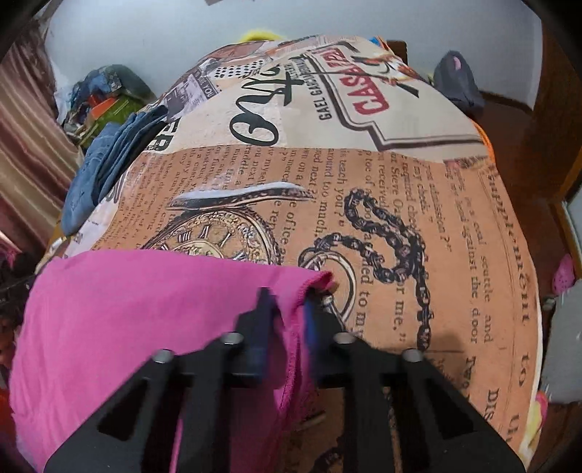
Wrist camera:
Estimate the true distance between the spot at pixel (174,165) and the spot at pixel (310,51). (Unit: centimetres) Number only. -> 33.3
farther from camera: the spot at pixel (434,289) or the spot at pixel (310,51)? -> spot at pixel (310,51)
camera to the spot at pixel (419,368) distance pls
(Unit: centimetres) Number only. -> 5.8
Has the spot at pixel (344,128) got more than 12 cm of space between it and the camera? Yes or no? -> Yes
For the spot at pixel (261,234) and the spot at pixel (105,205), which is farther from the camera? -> spot at pixel (105,205)
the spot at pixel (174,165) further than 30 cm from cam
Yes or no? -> No
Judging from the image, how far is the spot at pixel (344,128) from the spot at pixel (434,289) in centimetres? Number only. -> 16.0
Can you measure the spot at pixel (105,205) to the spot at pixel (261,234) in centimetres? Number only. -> 22.1
